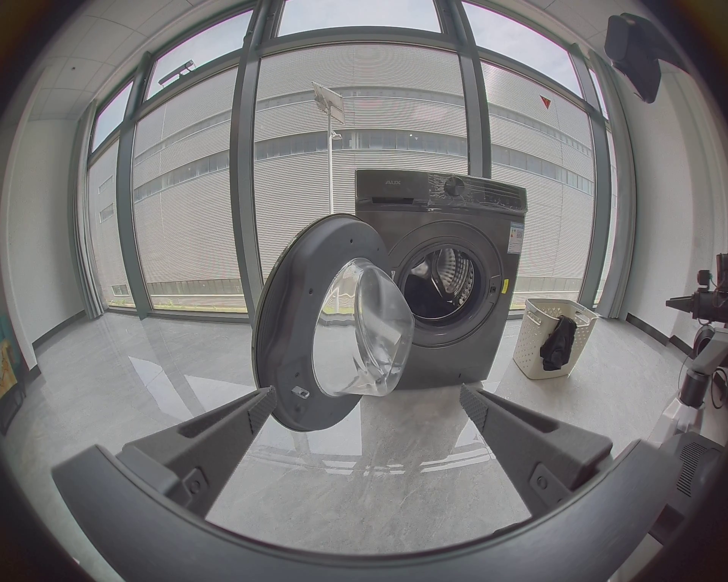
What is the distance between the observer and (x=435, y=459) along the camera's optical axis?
48.4cm

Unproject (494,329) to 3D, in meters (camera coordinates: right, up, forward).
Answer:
(0.515, -0.155, 0.680)

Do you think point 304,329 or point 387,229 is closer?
point 304,329

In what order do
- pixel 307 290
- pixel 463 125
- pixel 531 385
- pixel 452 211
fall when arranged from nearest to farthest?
1. pixel 307 290
2. pixel 452 211
3. pixel 531 385
4. pixel 463 125

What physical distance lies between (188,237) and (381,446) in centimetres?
185.9

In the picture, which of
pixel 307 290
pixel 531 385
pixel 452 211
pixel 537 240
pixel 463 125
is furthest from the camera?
pixel 537 240

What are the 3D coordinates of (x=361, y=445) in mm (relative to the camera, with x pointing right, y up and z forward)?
(-6, -515, 550)

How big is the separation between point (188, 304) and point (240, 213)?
110.0 cm

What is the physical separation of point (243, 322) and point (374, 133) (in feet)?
5.27

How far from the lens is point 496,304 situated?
64.5cm

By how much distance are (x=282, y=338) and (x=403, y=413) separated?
2.131 feet

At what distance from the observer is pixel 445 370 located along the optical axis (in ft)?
2.44

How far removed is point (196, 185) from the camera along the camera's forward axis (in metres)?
1.08

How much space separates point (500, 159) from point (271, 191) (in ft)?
5.15

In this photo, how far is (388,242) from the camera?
0.58 metres

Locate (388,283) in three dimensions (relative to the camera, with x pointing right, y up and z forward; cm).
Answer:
(5.4, 1.5, 43.5)

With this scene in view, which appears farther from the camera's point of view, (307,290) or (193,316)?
(193,316)

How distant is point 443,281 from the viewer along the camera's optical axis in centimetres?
66.7

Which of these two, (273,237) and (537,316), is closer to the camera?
(537,316)

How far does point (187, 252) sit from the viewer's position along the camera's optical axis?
4.144 ft

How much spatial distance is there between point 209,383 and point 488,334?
1.31 metres

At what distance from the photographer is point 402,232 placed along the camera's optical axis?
56.7 cm

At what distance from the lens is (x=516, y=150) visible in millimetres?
988
